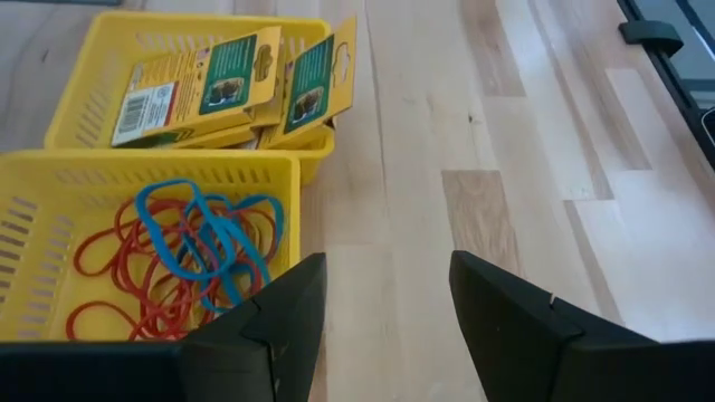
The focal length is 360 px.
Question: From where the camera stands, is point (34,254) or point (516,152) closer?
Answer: point (34,254)

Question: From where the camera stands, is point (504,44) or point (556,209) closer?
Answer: point (556,209)

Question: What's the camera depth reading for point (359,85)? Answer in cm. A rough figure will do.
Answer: 30

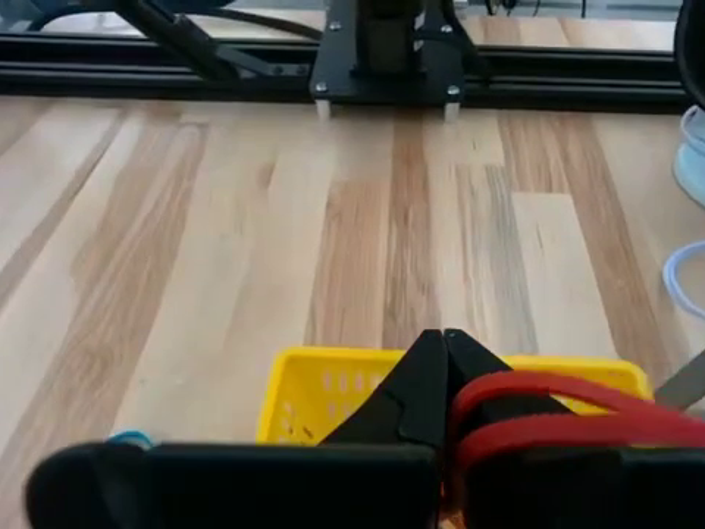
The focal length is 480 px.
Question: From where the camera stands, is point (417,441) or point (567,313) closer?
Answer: point (417,441)

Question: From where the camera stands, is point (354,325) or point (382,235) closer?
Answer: point (354,325)

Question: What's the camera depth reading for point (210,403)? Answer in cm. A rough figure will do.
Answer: 25

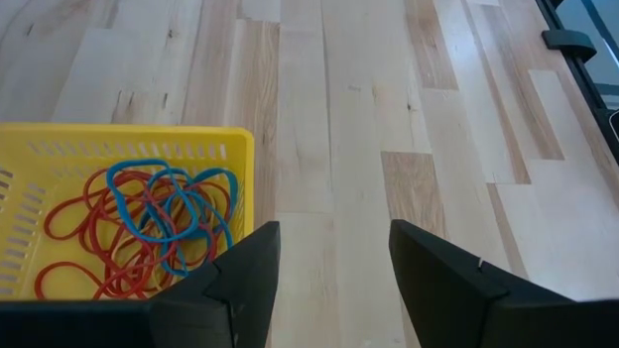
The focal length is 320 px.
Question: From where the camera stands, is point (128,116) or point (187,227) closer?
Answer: point (187,227)

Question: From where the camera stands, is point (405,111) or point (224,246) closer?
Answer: point (224,246)

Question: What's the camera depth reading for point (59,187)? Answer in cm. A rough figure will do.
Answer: 22

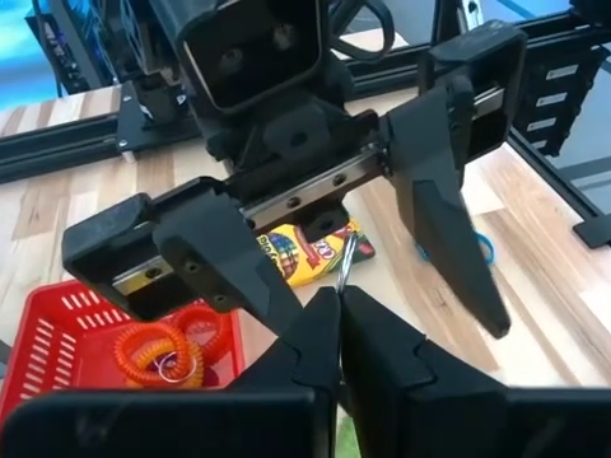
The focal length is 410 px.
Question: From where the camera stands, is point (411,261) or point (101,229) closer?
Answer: point (101,229)

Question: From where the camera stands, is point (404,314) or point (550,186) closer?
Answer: point (404,314)

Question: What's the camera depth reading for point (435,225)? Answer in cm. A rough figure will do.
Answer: 13

